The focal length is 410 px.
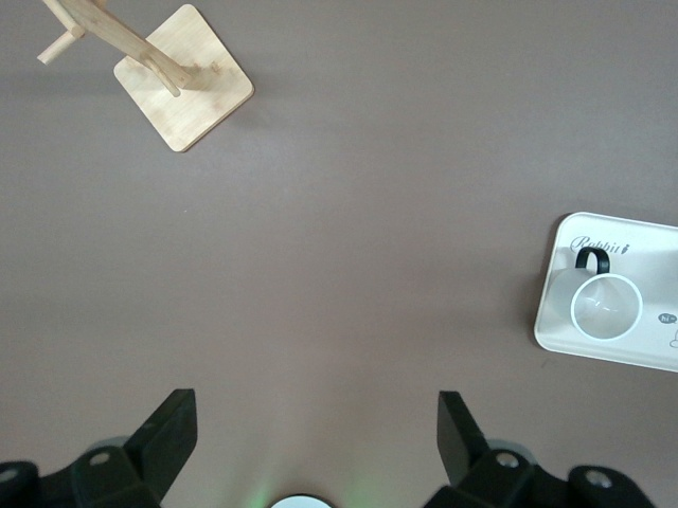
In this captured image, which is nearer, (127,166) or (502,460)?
(502,460)

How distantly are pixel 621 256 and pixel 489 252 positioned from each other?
0.20 meters

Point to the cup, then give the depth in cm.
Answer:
[605, 305], 61.0 cm

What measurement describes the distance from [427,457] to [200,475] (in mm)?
395

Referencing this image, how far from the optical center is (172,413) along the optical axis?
13.3 centimetres

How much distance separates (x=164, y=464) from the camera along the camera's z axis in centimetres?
12.6

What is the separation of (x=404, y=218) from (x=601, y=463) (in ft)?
1.71

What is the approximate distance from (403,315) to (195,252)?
35.0 centimetres

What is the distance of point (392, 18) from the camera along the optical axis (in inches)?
23.62

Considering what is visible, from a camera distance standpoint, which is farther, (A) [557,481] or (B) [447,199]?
(B) [447,199]

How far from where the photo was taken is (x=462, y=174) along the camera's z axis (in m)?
0.62

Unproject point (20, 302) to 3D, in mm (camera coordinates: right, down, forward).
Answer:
(-545, 74, 689)

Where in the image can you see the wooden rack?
[183, 91]

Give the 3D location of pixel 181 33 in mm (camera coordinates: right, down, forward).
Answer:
(-241, -337, 609)

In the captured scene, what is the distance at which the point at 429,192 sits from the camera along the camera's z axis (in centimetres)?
63.1

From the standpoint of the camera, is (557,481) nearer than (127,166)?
Yes

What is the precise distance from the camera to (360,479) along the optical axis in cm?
69.9

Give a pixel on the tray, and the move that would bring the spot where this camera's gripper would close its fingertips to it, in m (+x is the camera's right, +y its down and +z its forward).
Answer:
[636, 238], offset (0.459, -0.093, 0.458)

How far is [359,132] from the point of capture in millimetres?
624

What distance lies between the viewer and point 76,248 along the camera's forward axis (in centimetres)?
67.2
